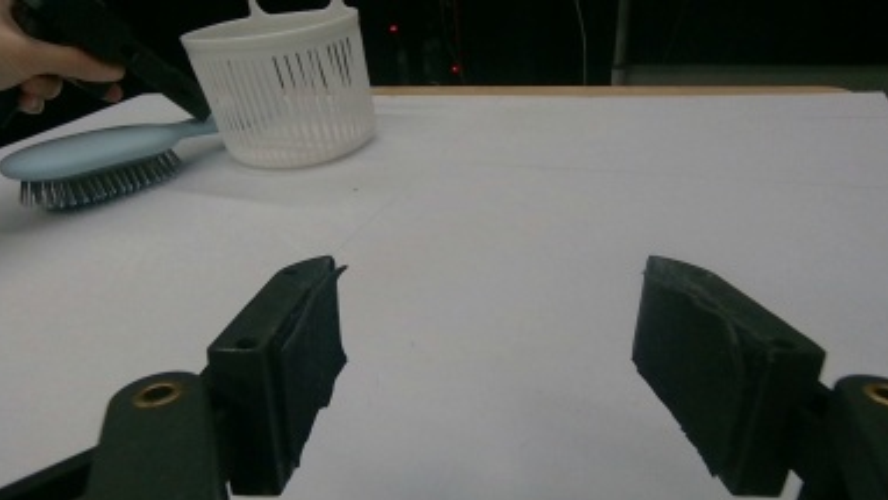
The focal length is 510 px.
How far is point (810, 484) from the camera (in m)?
0.065
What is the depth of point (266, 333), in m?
0.073
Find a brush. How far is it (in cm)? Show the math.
Location: (77, 170)
Opposite edges: (103, 130), (118, 196)
Size in the image = √((118 - 103)² + (196 - 130)²) = 68 px
Real size ≈ 4.8 cm
Depth = focal length × real size / size in the image = 510 × 4.8 / 68 = 36.0 cm
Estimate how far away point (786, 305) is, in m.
0.199
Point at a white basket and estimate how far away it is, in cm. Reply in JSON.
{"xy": [280, 63], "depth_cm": 33.1}
